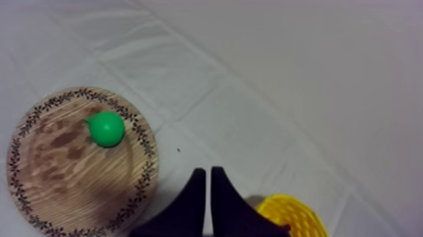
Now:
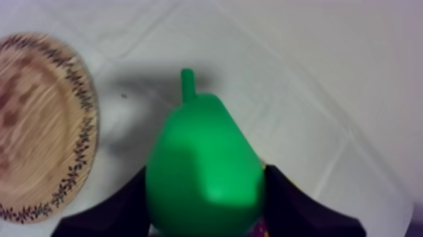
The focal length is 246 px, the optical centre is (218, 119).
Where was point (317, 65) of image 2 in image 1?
[320, 132]
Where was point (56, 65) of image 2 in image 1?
[124, 118]
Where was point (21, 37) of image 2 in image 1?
[91, 91]
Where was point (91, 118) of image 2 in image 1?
[153, 162]
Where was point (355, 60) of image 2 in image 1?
[348, 124]
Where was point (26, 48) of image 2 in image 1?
[95, 100]
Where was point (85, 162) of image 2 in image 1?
[145, 197]
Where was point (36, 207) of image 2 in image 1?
[90, 230]
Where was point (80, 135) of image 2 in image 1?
[143, 175]
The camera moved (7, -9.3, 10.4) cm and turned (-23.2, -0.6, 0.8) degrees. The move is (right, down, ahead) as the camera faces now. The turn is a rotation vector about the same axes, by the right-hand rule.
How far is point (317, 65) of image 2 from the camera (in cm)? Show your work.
Same point in image 1: (320, 132)
Lens distortion: too large to triangulate
Depth by eye ~ 42.2 cm
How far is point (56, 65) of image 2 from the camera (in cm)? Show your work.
Same point in image 1: (124, 118)
Lens distortion: too large to triangulate
Depth by eye ~ 30.9 cm
